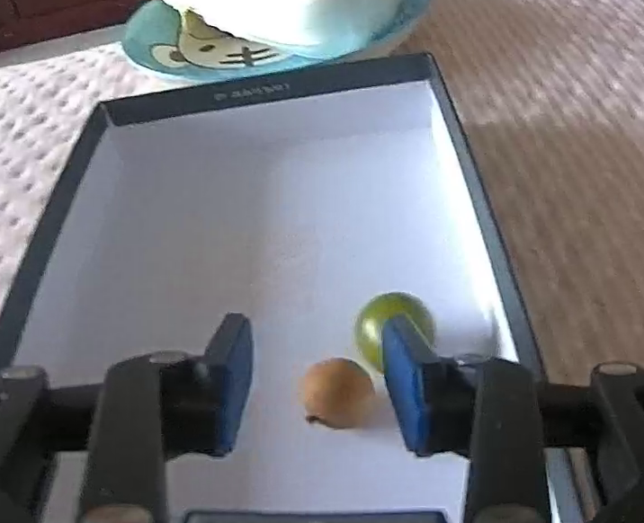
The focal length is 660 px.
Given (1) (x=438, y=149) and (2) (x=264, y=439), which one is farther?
(1) (x=438, y=149)

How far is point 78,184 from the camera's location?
11.52 inches

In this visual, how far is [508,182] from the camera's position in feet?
0.985

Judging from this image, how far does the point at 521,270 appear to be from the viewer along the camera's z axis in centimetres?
26.0

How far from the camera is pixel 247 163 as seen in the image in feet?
1.081

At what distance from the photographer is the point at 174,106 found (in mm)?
324

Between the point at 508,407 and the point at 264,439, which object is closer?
the point at 508,407

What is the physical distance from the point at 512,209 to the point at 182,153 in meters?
0.165

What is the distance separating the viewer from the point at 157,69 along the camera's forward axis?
0.377 meters

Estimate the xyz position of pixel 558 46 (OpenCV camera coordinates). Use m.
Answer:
(0.149, -0.131, 0.383)

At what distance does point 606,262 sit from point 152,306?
0.185m

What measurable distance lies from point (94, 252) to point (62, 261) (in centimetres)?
3.0

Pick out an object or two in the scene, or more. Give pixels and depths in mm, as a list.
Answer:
- box (456, 148): 266 mm

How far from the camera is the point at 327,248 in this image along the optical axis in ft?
0.920

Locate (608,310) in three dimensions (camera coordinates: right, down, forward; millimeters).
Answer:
(108, 21, 236)

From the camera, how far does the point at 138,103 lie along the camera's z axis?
1.058ft

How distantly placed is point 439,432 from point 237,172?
244 mm

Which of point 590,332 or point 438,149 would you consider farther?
point 438,149
